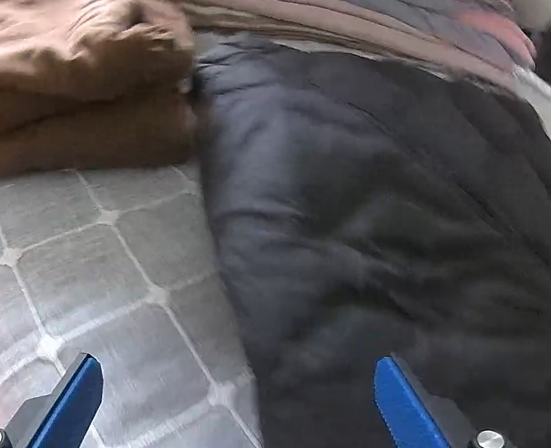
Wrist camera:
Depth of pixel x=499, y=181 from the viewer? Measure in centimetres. 23.7 cm
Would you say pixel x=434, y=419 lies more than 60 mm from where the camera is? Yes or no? Yes
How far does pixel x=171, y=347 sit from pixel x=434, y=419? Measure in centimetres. 17.0 cm
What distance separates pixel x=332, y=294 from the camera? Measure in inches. 6.7 in
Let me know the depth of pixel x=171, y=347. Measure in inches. 8.5 in
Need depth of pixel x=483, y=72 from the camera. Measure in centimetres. 72.0 cm
